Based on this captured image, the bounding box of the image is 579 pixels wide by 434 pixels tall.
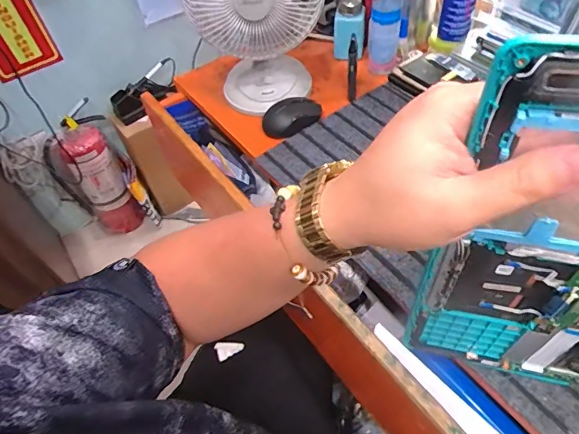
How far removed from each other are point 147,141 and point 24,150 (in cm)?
40.6

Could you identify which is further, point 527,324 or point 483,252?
point 527,324

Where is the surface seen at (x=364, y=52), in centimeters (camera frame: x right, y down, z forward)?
(14.0, -30.9, 80.0)

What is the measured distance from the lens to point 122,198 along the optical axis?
1.530 meters

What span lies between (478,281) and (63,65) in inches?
55.35

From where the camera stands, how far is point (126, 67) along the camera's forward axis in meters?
1.359

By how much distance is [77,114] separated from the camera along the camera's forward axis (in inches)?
53.24

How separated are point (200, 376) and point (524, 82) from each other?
597 mm

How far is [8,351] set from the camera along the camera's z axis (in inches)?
10.48

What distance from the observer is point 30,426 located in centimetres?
23.3

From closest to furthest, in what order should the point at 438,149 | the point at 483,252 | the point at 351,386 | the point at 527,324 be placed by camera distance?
the point at 438,149 → the point at 483,252 → the point at 527,324 → the point at 351,386

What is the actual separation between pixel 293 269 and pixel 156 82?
4.306ft

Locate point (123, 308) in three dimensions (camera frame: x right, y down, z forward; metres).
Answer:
(-0.132, 0.073, 0.340)

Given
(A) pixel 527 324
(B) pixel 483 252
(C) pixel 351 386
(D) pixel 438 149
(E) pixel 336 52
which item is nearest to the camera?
(D) pixel 438 149

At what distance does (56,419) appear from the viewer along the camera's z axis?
0.248 m

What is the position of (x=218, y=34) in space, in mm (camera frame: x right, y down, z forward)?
(-106, -271, 634)

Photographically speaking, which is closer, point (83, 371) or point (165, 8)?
point (83, 371)

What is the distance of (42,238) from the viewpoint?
5.460ft

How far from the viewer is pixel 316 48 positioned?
0.845 metres

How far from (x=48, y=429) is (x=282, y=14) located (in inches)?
21.83

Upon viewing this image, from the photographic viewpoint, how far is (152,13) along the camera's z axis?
134.7 centimetres

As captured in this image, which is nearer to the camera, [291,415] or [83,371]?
[83,371]

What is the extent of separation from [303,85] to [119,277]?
1.607ft
